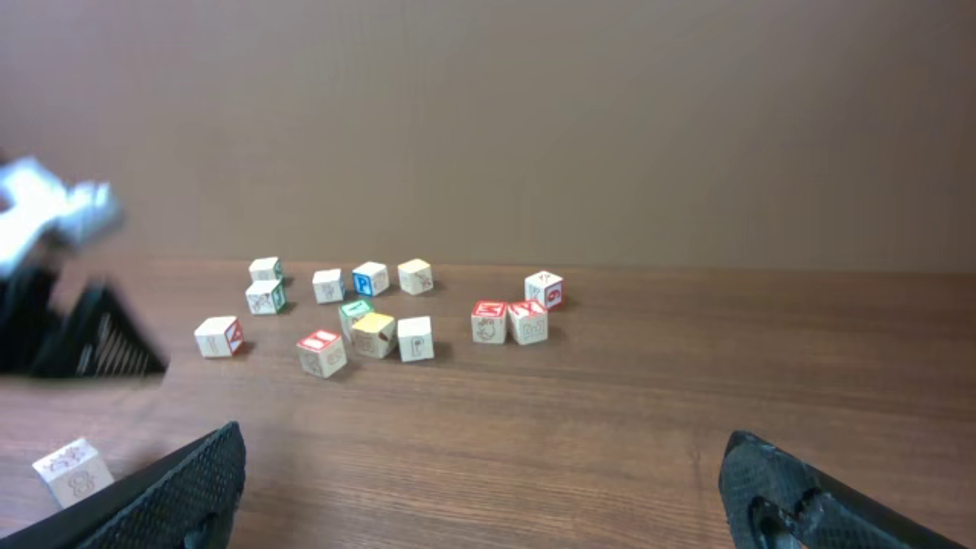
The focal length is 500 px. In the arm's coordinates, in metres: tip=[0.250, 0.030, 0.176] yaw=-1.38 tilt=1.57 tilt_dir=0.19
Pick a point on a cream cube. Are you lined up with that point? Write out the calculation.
Cream cube: at (72, 470)
Going straight down, the gripper lands: below the image
Error right in the image ≈ -0.281 m
Error up in the image ≈ 0.166 m
Image right, in the arm's axes = (cos(yaw), sin(yaw)) = (cos(-1.38), sin(-1.38)) = (0.190, -0.982)
Image up, in the arm's axes = (-sin(yaw), cos(yaw)) = (0.982, 0.190)
Move = error right × image right + error up × image up = -0.281 × (0.190, -0.982) + 0.166 × (0.982, 0.190) = (0.110, 0.307) m
Target = tip + move = (0.250, 0.030) + (0.110, 0.307) = (0.360, 0.337) m
Distance to move = √(0.110² + 0.307²) = 0.326 m
Lined up (within 0.02 m)? 0.326 ≥ 0.02, so no
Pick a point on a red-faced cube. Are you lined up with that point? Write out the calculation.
Red-faced cube: at (321, 345)
Going straight down, the gripper lands: below the image
Error right in the image ≈ -0.156 m
Error up in the image ≈ 0.302 m
Image right, in the arm's axes = (cos(yaw), sin(yaw)) = (cos(-1.38), sin(-1.38)) = (0.190, -0.982)
Image up, in the arm's axes = (-sin(yaw), cos(yaw)) = (0.982, 0.190)
Move = error right × image right + error up × image up = -0.156 × (0.190, -0.982) + 0.302 × (0.982, 0.190) = (0.267, 0.211) m
Target = tip + move = (0.250, 0.030) + (0.267, 0.211) = (0.517, 0.241) m
Distance to move = √(0.267² + 0.211²) = 0.340 m
Lined up (within 0.02 m)? 0.340 ≥ 0.02, so no
